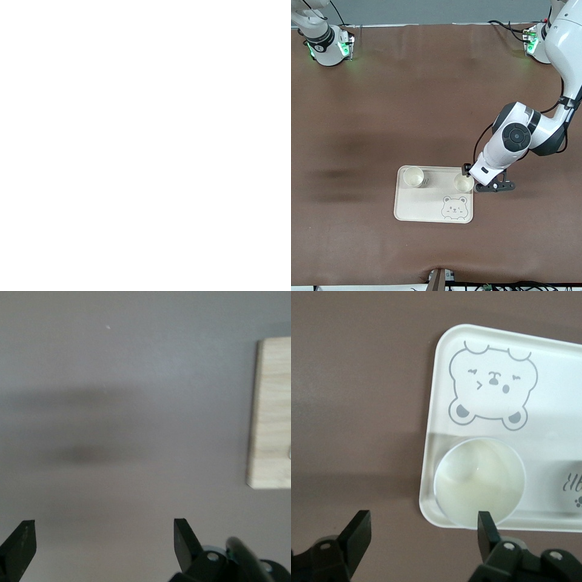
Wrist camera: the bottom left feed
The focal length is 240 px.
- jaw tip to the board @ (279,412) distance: 34 centimetres.
